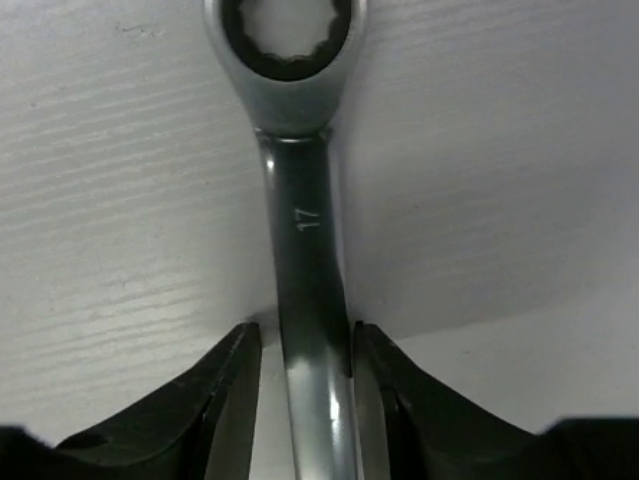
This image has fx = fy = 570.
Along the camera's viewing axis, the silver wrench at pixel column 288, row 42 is 11.8 cm out.
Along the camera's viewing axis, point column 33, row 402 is 15.1 cm out.
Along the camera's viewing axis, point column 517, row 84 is 12.3 cm out.
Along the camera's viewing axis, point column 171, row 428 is 7.8 cm out.
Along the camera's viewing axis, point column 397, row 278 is 14.0 cm out.
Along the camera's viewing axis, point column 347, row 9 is 11.5 cm out.
